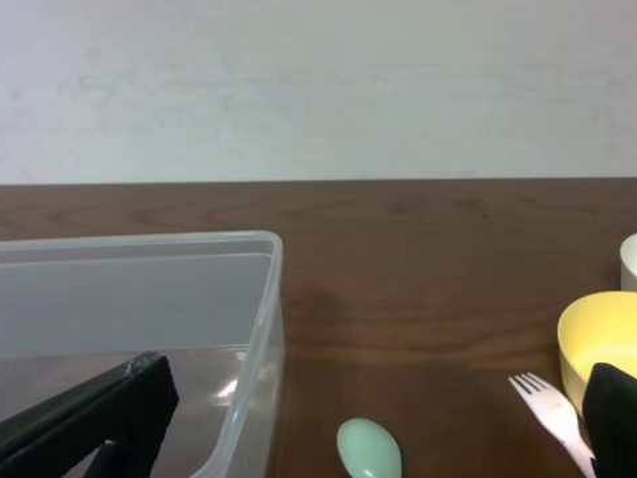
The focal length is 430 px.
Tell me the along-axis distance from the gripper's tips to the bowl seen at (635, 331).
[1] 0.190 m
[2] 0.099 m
1
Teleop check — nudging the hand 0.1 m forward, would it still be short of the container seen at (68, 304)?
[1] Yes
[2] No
1
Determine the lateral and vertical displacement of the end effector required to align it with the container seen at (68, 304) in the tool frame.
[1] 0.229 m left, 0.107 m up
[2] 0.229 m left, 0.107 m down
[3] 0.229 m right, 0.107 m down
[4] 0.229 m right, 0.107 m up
2
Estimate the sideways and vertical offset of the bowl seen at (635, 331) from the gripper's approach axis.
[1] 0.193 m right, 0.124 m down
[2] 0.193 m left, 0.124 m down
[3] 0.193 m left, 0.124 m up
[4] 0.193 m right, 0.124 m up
1
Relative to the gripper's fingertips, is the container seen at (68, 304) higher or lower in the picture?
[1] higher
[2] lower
1
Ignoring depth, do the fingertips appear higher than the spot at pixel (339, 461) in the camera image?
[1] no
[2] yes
2
